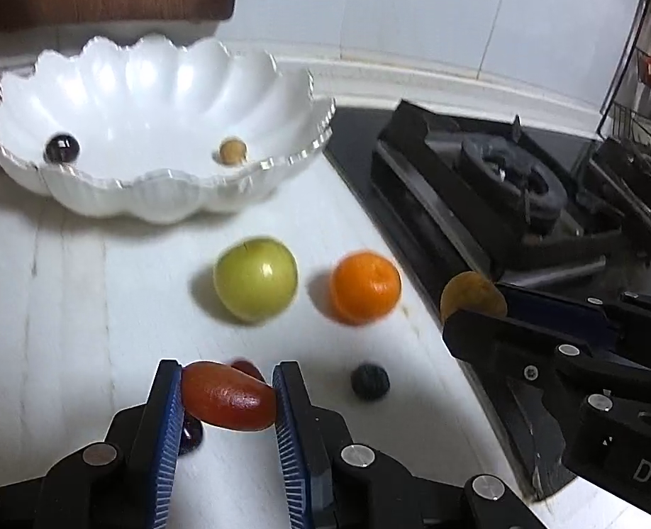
the spot at column 79, row 194 depth estimate - 218 mm
camera range to the dark grape at column 61, row 149 - 289 mm
distance between the oblong red-orange fruit at column 227, row 397 and the white scalloped bowl at column 154, row 93 - 390 mm
the white scalloped bowl at column 154, row 93 distance to camera - 400 mm
depth reading for the dark berry at column 369, row 380 - 230 mm
the spot at column 224, row 471 observed depth - 186 mm
depth of the spot at column 142, row 145 - 346 mm
the small tan fruit at column 232, row 152 camera range - 338 mm
